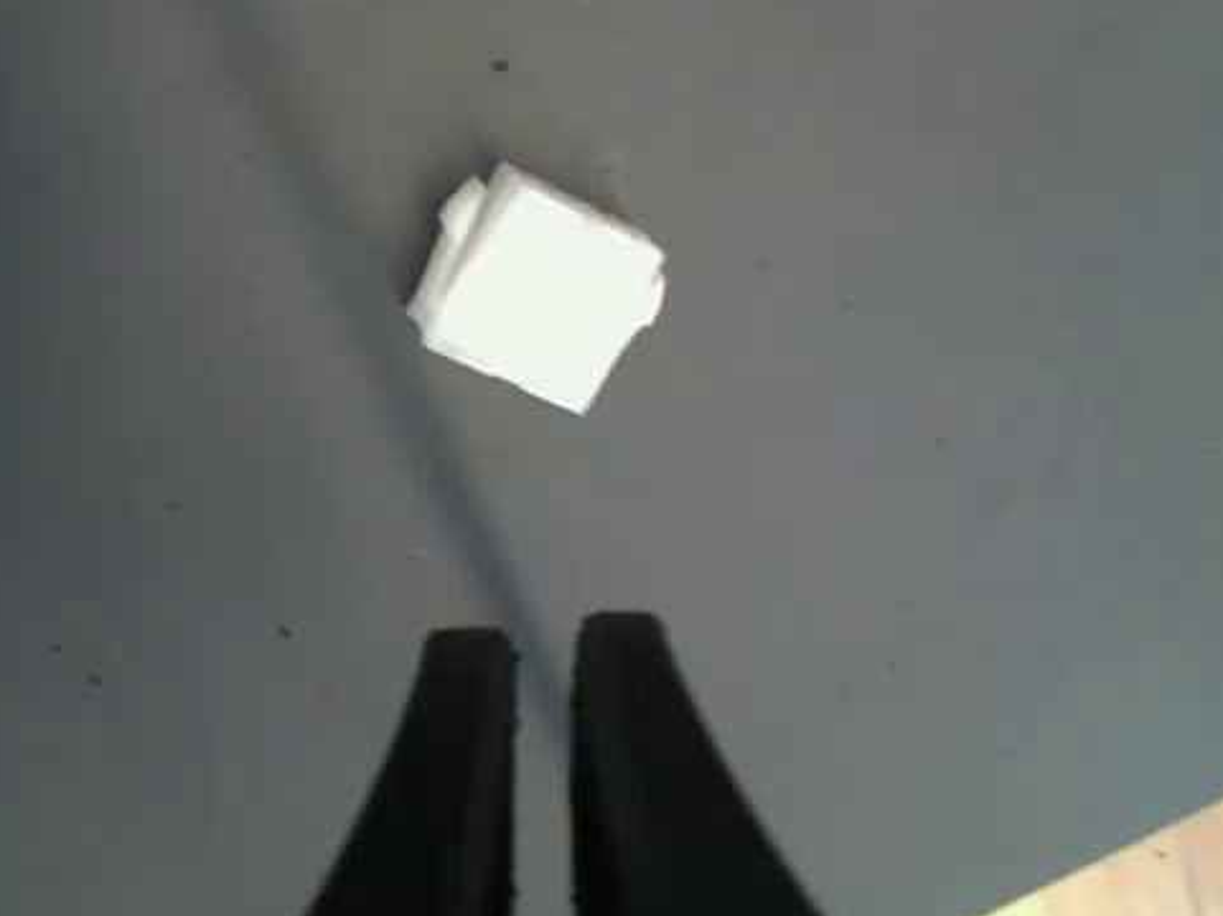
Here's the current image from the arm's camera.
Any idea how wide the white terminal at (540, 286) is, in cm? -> 2.9 cm
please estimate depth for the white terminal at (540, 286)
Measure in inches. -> 7.6 in
